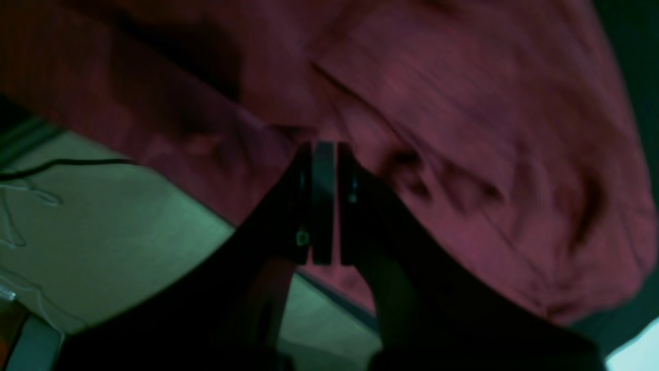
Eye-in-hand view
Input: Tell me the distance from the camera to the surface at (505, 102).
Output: About 14.7 centimeters from the camera.
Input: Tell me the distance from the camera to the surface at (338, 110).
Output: About 14.0 centimeters from the camera.
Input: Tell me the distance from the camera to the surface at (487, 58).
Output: About 13.4 centimeters from the camera.
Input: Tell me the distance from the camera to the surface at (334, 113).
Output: About 14.1 centimeters from the camera.
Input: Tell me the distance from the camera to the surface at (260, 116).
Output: About 13.7 centimeters from the camera.
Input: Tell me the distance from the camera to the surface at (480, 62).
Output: About 13.4 centimeters from the camera.
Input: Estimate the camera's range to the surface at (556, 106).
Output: Close to 15.1 centimeters.
